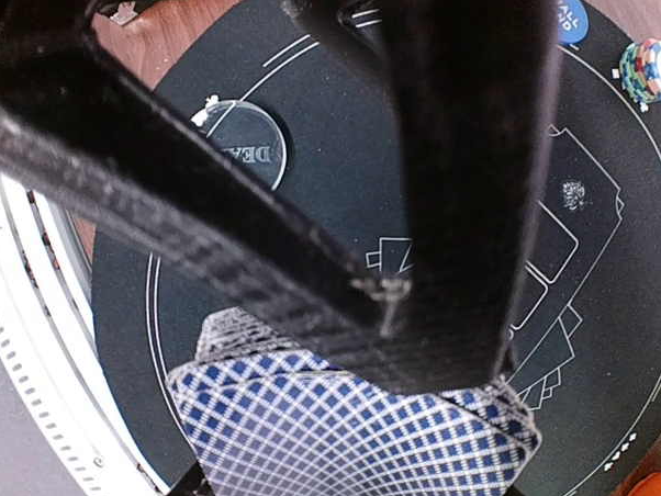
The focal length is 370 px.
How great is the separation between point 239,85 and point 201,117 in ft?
0.093

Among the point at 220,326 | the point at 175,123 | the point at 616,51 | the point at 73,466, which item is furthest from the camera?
the point at 73,466

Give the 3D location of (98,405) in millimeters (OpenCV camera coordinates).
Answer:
(-170, 115, 220)

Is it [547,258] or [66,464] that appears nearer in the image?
[547,258]

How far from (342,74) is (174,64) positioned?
0.101 meters

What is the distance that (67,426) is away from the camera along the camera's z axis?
22.2 centimetres

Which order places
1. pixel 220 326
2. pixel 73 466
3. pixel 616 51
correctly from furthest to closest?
pixel 73 466 → pixel 616 51 → pixel 220 326

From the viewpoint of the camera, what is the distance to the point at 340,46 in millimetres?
109

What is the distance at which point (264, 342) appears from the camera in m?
0.053

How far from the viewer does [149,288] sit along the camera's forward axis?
0.681 feet

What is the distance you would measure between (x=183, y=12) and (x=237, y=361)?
22.9 centimetres

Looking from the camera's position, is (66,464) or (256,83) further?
(66,464)

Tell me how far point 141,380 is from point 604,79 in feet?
1.210

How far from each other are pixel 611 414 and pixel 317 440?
28.8 centimetres

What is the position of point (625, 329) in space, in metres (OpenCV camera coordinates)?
(0.210, 0.058, 0.204)

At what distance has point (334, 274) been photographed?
37 mm

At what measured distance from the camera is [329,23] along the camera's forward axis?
0.106m

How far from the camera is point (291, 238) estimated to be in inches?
1.41

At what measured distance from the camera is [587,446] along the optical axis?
0.215m

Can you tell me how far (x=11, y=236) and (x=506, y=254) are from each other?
1.016ft

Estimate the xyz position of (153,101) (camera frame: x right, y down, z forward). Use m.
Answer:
(-0.018, -0.015, 0.033)

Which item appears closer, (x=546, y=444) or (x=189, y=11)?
(x=189, y=11)

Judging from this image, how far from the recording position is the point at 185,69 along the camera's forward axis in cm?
19.2
